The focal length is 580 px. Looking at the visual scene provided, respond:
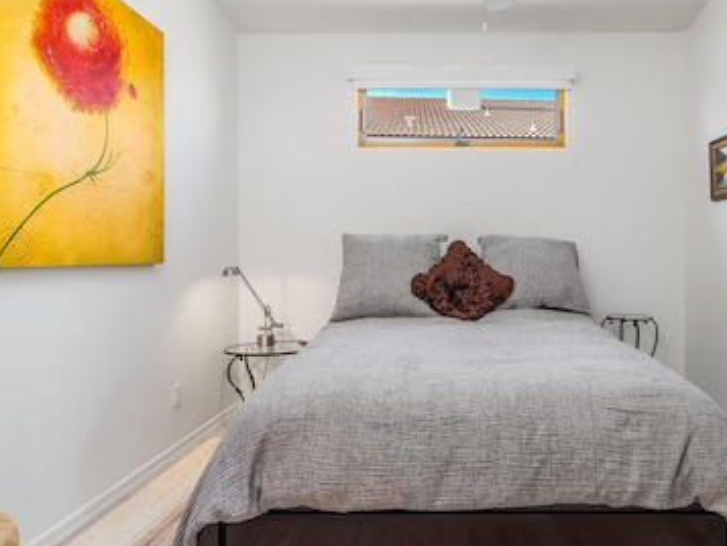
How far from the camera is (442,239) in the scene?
359cm

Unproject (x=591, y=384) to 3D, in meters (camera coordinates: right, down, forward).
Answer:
(0.63, 0.30, 1.51)

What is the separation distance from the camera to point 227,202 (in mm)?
3745

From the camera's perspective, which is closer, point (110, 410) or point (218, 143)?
point (110, 410)

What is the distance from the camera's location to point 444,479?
147 cm

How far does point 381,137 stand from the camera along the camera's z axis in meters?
3.84

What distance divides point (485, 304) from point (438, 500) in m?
1.66

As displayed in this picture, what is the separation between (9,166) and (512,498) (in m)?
1.76

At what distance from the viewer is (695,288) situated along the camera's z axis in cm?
332

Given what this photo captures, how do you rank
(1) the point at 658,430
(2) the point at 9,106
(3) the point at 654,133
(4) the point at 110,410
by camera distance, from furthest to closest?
(3) the point at 654,133, (4) the point at 110,410, (2) the point at 9,106, (1) the point at 658,430

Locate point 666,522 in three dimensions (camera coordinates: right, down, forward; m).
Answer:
(0.79, 0.65, 1.40)

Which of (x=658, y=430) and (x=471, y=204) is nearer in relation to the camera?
(x=658, y=430)

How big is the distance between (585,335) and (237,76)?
2802 millimetres

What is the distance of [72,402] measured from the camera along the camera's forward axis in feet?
7.54

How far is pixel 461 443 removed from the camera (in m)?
1.47

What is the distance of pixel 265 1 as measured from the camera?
3.45 m

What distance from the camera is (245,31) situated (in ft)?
12.8

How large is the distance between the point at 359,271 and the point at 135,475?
1.40 meters

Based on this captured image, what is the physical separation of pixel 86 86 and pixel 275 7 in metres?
1.59

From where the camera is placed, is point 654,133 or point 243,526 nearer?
point 243,526

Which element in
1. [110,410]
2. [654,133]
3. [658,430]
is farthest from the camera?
[654,133]

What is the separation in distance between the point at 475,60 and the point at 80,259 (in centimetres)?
258

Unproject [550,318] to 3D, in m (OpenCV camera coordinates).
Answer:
(0.96, 0.23, 2.82)
